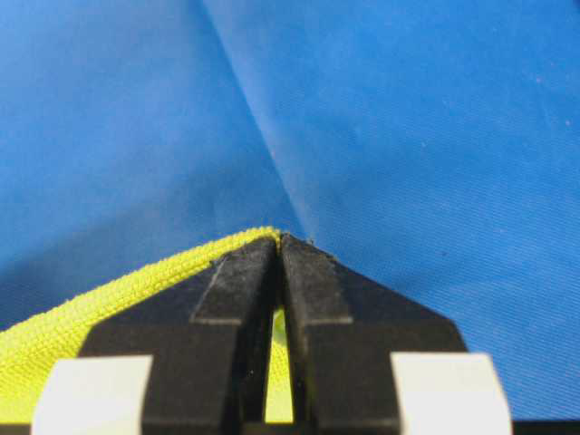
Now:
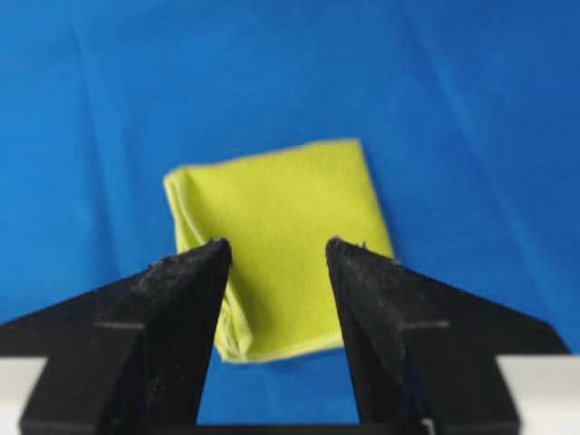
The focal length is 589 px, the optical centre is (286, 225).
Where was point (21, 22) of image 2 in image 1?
out of view
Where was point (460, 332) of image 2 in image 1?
on the gripper
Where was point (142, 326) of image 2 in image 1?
on the gripper
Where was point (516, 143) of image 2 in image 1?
[335, 196]
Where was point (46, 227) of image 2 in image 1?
out of view
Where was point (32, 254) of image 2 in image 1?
out of view
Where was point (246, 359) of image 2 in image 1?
out of view
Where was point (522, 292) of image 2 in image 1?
out of view
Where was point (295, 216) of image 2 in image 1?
out of view
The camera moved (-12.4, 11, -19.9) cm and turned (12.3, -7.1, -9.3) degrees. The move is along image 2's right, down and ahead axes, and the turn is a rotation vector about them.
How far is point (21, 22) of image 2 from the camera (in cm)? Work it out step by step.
In image 1: out of view, so can't triangulate
Depth ≈ 54.8 cm
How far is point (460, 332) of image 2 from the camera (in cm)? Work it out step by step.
In image 1: it moves with the camera, so can't triangulate
Depth ≈ 8.4 cm
